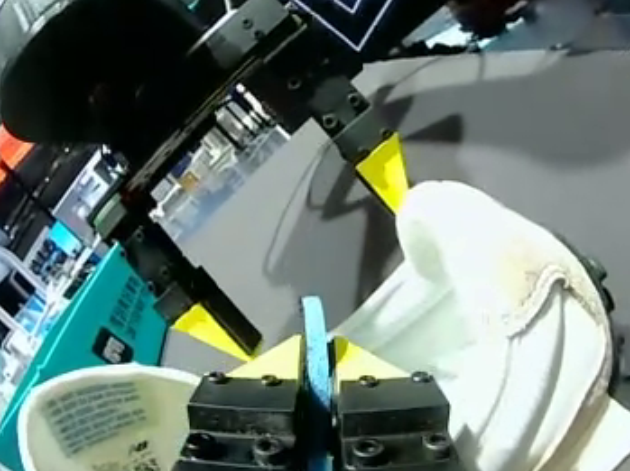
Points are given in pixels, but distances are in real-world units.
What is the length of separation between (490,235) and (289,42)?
0.103m

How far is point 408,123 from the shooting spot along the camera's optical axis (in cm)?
44.0

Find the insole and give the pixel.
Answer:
(313, 311)

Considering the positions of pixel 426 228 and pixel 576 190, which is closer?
pixel 426 228

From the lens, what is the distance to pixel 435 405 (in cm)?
7.6

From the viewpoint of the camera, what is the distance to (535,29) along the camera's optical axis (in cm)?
196.5

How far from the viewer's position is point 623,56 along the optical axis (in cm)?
21.3

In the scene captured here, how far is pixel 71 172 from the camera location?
5742mm

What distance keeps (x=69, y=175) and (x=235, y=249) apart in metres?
6.727

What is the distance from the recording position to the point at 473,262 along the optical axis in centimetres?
8.1

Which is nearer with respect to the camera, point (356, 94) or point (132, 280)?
point (356, 94)

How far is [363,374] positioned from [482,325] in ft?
0.110

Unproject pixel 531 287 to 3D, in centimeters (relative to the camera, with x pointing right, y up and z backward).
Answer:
(4.8, -1.3, -7.6)

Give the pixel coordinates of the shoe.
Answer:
[520,329]

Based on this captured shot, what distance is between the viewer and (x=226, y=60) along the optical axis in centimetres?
13.3

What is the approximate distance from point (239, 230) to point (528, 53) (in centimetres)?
51.7

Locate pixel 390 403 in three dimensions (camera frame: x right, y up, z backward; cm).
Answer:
(1.6, -3.8, -7.8)

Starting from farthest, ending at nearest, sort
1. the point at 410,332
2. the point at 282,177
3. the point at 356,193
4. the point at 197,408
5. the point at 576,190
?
1. the point at 282,177
2. the point at 356,193
3. the point at 576,190
4. the point at 410,332
5. the point at 197,408

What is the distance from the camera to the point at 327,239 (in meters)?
0.392
